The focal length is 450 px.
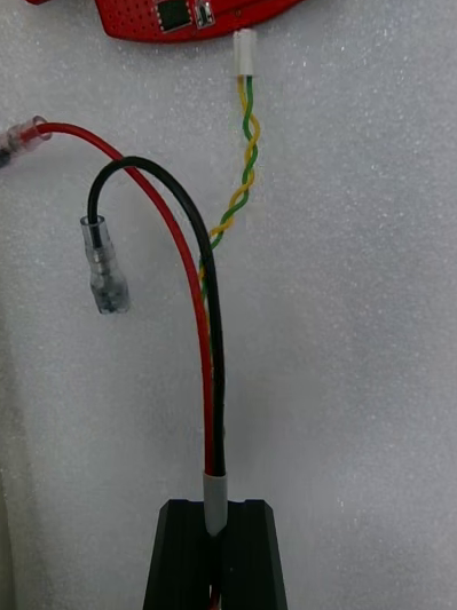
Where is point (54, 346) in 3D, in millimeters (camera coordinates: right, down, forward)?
(-44, 10, 114)

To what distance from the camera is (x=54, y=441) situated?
121 millimetres

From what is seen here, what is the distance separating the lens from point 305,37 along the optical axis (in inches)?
3.52

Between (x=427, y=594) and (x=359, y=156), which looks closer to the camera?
(x=359, y=156)

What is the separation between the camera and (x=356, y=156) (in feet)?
0.31

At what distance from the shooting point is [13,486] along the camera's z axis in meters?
0.13

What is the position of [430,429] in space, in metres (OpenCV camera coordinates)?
(0.047, 0.029, 0.106)

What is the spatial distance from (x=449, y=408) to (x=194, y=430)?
60mm

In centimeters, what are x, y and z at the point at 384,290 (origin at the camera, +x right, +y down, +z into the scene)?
(3.4, -0.3, 10.0)

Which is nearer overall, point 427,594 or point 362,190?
point 362,190

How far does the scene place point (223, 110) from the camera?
0.10 m

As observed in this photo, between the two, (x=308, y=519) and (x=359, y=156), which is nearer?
(x=359, y=156)

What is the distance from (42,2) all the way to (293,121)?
0.194ft

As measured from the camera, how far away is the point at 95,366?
0.11 meters

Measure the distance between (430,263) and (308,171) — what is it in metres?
0.03

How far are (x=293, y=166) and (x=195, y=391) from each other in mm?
58

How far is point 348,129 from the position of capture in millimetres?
93

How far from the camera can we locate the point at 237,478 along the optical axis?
116 mm

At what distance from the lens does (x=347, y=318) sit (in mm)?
102

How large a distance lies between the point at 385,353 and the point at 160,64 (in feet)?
0.26
